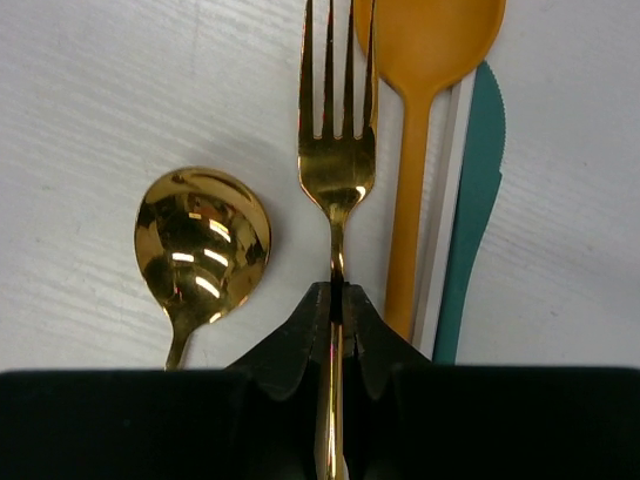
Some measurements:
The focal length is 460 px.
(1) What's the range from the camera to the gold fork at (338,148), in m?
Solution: The camera is 0.135 meters from the gold fork at (338,148).
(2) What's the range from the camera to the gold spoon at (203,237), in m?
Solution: The camera is 0.123 meters from the gold spoon at (203,237).
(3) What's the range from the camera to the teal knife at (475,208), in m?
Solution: The camera is 0.148 meters from the teal knife at (475,208).
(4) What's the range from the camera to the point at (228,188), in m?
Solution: The camera is 0.122 meters from the point at (228,188).
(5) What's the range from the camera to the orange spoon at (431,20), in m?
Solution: The camera is 0.122 meters from the orange spoon at (431,20).
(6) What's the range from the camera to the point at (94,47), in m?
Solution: The camera is 0.132 meters from the point at (94,47).
